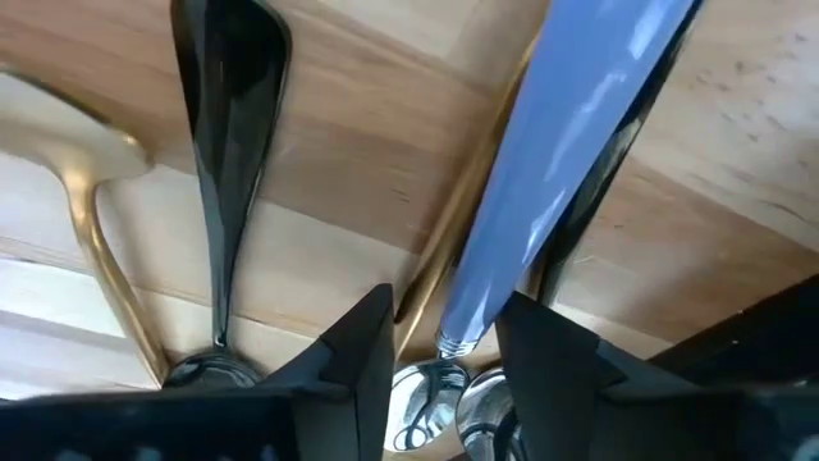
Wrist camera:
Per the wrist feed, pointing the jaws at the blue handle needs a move up.
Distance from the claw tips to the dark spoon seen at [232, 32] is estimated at 7.8 centimetres.
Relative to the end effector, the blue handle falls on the right.
